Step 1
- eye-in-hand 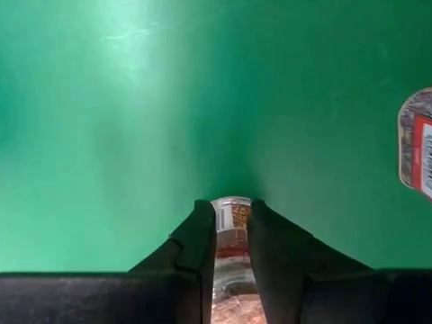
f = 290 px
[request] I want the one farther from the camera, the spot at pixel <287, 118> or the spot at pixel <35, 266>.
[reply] spot at pixel <35, 266>
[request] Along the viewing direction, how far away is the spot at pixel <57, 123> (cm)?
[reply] 12.9
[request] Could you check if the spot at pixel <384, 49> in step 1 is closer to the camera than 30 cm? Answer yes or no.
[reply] yes
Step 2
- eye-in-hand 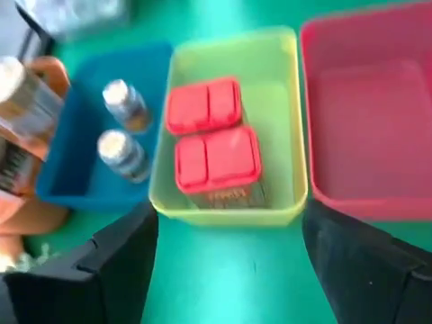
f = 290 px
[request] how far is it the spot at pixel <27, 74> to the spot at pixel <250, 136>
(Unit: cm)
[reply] 24.2
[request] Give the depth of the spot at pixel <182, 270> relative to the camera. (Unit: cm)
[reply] 27.6
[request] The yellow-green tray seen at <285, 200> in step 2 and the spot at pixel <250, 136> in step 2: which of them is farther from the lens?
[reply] yellow-green tray seen at <285, 200> in step 2
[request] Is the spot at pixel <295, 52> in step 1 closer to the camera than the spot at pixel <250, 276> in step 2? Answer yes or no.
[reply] yes
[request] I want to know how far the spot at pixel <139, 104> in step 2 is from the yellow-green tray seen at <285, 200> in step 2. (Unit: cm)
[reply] 19.1
